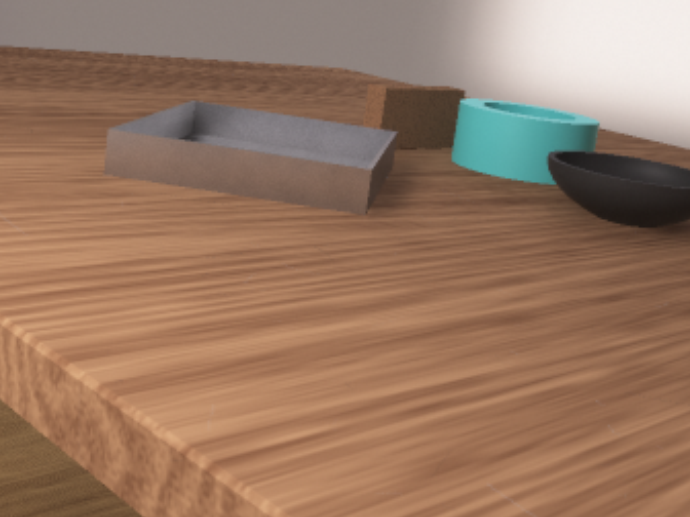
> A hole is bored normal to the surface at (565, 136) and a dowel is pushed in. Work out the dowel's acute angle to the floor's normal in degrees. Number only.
90
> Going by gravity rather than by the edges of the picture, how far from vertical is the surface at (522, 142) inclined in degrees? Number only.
0
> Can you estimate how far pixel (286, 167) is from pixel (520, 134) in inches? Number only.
10
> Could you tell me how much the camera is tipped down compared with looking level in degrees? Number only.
15
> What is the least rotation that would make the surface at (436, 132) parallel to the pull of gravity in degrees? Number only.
0
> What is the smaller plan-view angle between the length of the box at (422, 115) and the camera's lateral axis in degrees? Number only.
47
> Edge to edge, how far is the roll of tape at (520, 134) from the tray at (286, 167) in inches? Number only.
3
